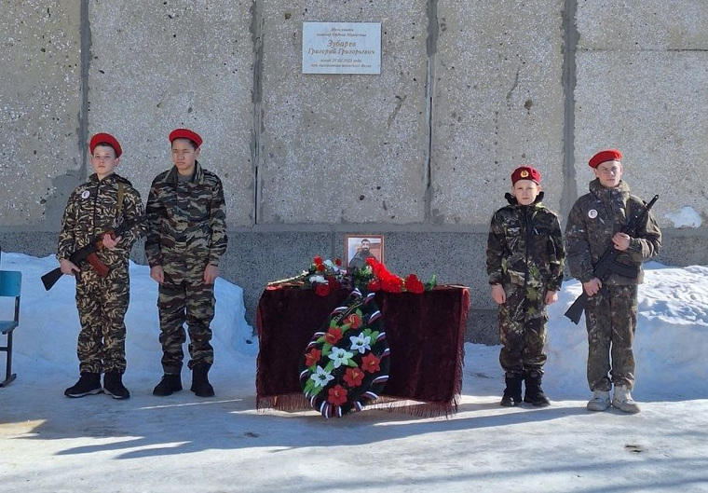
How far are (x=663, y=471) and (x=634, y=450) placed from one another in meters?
0.38

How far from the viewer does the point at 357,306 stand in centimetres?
561

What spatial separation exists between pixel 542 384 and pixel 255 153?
3.40 m

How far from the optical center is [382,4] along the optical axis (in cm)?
816

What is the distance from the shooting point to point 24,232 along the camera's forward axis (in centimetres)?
812

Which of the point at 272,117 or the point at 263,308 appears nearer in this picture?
the point at 263,308

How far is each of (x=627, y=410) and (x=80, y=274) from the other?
12.4ft

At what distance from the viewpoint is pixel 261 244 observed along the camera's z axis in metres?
8.16

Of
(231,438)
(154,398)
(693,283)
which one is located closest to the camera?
(231,438)

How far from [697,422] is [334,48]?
4619 mm

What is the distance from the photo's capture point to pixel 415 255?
823cm

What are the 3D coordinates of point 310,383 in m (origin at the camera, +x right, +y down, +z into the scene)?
(-0.27, 0.86, 5.48)

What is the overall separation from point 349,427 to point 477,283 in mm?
3263

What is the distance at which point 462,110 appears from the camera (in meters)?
8.22

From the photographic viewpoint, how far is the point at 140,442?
4801 millimetres

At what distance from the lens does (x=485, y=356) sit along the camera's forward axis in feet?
25.7

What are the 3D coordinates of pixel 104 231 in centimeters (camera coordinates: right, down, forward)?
(-171, -10, 601)

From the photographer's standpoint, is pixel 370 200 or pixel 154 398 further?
pixel 370 200

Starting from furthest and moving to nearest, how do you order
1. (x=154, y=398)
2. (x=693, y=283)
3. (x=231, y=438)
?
(x=693, y=283)
(x=154, y=398)
(x=231, y=438)

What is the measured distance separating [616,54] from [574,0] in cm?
65

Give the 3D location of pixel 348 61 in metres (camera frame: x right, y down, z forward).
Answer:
(-0.05, -1.73, 8.15)

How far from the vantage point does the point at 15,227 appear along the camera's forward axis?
811cm
